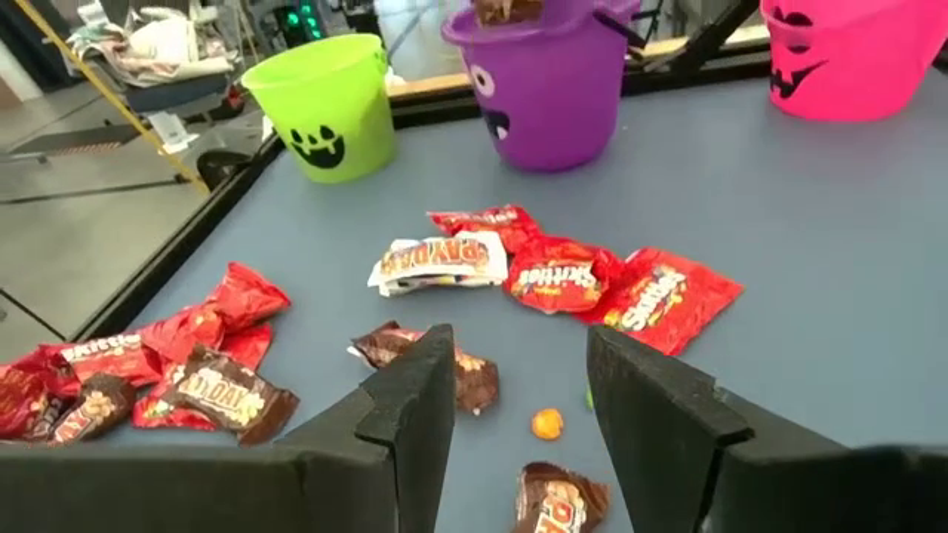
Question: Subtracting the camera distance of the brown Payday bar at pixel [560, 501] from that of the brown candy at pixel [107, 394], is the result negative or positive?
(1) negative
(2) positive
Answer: 2

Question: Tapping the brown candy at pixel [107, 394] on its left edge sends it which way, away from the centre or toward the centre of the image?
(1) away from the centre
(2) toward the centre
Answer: 2

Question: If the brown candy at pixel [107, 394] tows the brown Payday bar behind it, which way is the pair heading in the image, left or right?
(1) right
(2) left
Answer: 2

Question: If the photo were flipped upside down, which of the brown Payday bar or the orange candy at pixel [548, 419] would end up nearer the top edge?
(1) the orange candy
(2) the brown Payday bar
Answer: 2

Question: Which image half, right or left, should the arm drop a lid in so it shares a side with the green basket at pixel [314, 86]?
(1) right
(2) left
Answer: 2

